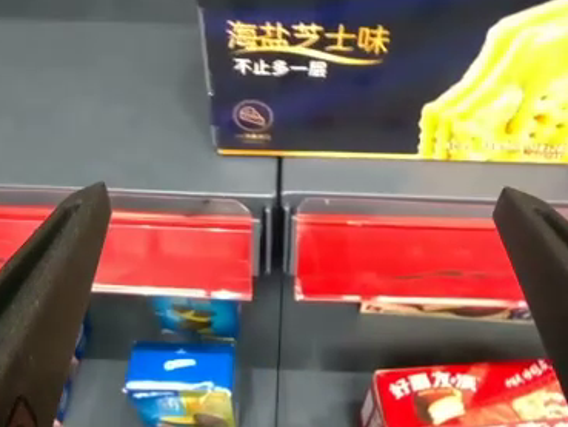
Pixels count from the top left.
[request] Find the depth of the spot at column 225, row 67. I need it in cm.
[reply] approx. 19.9 cm
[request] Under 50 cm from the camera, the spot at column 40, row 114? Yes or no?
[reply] yes
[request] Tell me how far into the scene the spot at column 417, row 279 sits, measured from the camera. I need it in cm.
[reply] approx. 23.2 cm
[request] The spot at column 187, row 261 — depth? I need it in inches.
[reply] approx. 9.0 in
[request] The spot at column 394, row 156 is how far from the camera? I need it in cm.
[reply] approx. 23.4 cm
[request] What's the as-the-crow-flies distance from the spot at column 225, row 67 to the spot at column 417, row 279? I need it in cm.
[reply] approx. 12.6 cm
